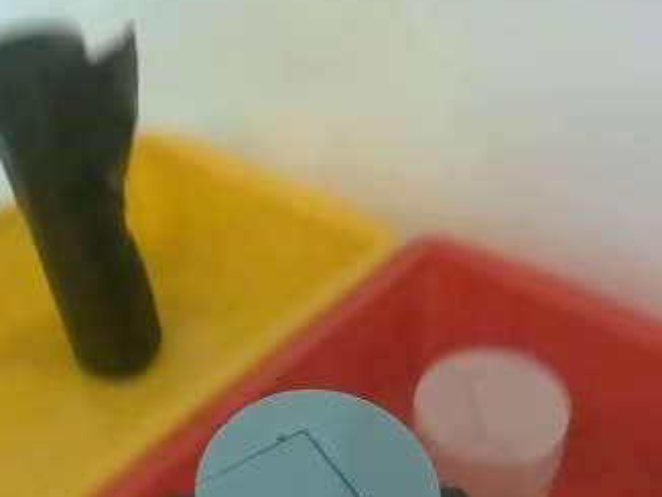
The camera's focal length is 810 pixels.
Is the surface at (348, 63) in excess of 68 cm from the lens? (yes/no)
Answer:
no
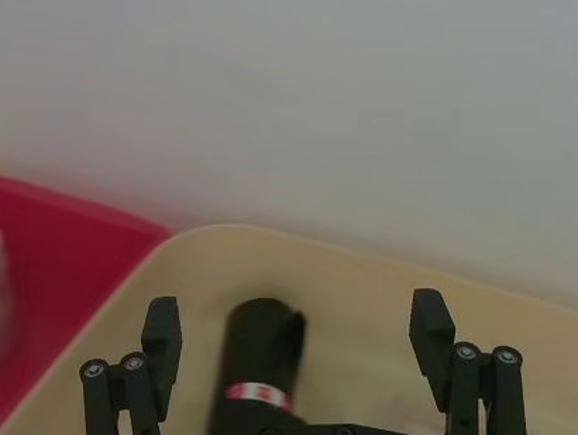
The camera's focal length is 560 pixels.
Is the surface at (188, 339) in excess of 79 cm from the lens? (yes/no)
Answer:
no
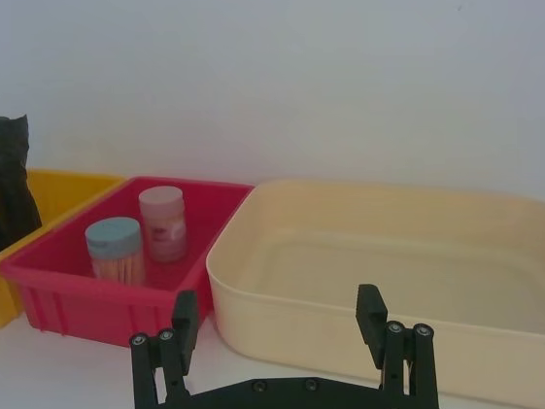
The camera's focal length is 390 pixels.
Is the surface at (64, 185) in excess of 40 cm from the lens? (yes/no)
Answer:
yes
